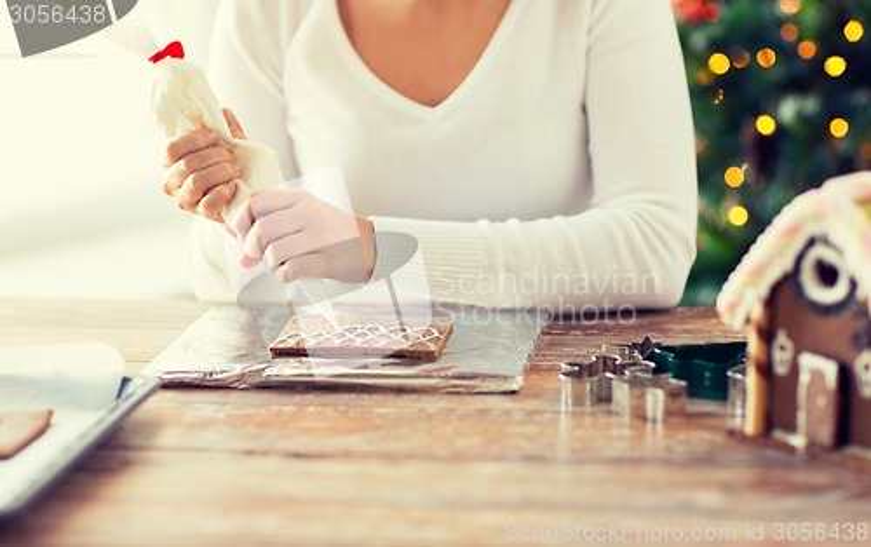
Guess how far the aluminum foil is from the lens. (Unit: m) A rough figure will do.
1.5
How far off is the gingerbread piece on tray @ column 363, row 338 from whoever took this picture? (Unit: m) A rough figure will do.
1.4
What depth would a depth sensor at the camera report for the metal cookie cutter @ column 648, row 396? (Unit: m) A rough figure will do.
1.2
Is the spot at column 176, row 136 out past 0.8 m from the camera? Reply YES or NO.
YES
Please compute the straight-line distance between the piping bag @ column 197, row 112 and the aluminum foil @ column 255, row 331. (Unit: m) A rough figure will do.
0.2
Quick one: the spot at column 540, row 72 or the piping bag, which is farther out from the camera?
spot at column 540, row 72
